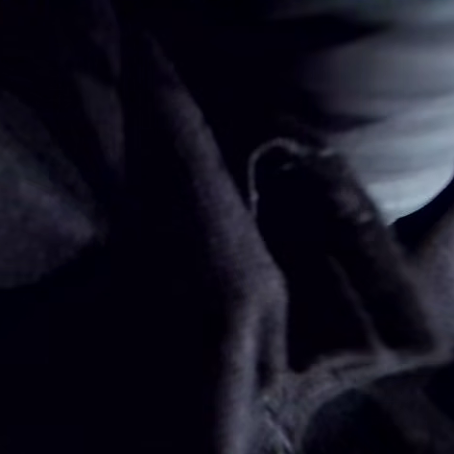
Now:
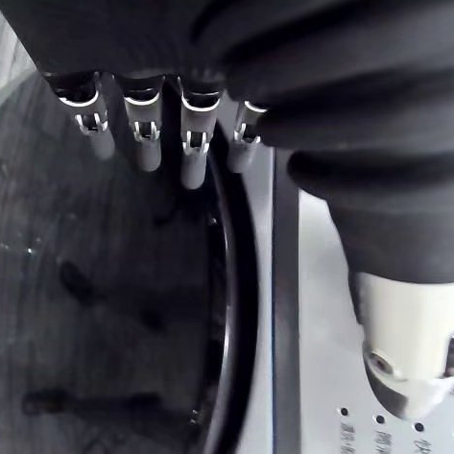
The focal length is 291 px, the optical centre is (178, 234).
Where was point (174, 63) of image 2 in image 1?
moved
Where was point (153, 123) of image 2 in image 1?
out of view
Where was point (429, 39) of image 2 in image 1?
moved
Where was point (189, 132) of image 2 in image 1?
out of view
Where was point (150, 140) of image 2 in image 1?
out of view
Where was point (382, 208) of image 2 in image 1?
on the gripper
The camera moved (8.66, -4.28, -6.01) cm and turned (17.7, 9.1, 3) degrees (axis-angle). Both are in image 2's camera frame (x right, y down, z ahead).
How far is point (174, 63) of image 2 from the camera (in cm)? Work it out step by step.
Match in image 1: it moved, so can't triangulate
Depth by eye ≈ 7.5 cm
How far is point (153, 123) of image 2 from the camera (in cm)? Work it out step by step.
Match in image 1: out of view, so can't triangulate
Depth by eye ≈ 14.4 cm
